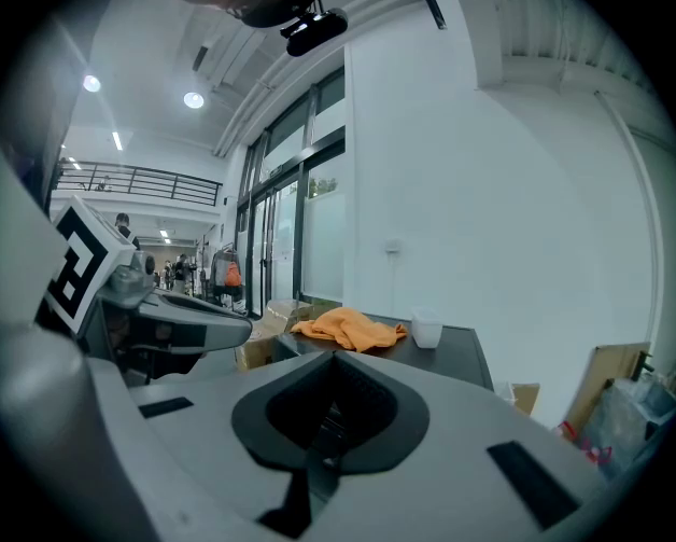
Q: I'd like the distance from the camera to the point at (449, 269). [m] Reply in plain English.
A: The camera is 0.82 metres from the point at (449, 269).
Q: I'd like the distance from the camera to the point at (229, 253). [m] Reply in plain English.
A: The camera is 2.85 metres from the point at (229, 253).
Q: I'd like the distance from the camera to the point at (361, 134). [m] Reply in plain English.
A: The camera is 1.17 metres from the point at (361, 134).
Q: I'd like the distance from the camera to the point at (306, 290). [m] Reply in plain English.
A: The camera is 2.06 metres from the point at (306, 290).
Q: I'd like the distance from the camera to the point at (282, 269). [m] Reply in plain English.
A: The camera is 2.37 metres from the point at (282, 269).
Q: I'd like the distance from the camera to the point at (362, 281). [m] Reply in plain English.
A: The camera is 1.18 metres from the point at (362, 281).
